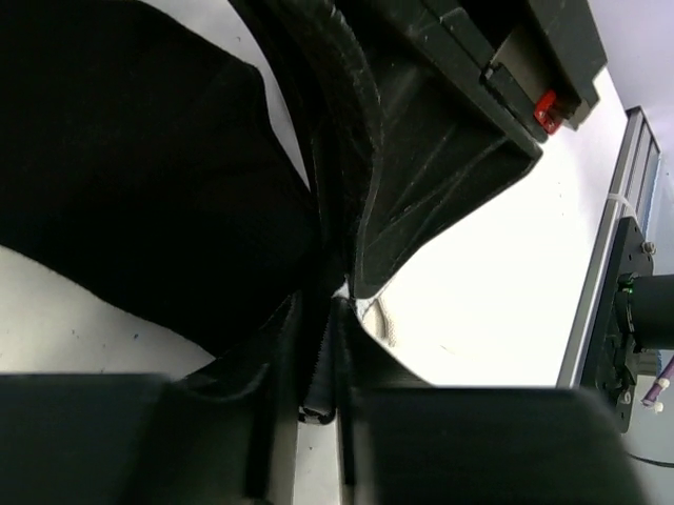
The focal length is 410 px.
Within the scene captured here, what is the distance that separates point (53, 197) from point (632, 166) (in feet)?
1.764

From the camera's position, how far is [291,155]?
17.1 cm

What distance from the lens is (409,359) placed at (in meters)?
0.199

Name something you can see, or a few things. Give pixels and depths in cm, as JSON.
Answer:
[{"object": "black sock", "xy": [127, 168], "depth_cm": 12.9}]

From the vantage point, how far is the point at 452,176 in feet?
0.399

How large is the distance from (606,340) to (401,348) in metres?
0.218

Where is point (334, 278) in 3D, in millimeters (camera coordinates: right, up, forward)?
(0, -8, 146)

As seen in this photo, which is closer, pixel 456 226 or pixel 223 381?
pixel 223 381

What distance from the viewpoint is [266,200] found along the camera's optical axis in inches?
6.13

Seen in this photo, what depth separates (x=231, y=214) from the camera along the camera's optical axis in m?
0.148

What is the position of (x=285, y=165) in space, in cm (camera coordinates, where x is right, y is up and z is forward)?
(-2.0, 3.5, 16.3)

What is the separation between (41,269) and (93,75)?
6.2cm

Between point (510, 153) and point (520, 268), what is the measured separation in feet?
0.566

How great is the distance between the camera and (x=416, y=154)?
4.47 inches

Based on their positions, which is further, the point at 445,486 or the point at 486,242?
the point at 486,242

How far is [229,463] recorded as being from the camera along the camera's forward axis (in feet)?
0.183

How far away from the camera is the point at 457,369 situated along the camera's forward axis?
0.221 m

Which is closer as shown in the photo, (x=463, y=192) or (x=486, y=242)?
(x=463, y=192)
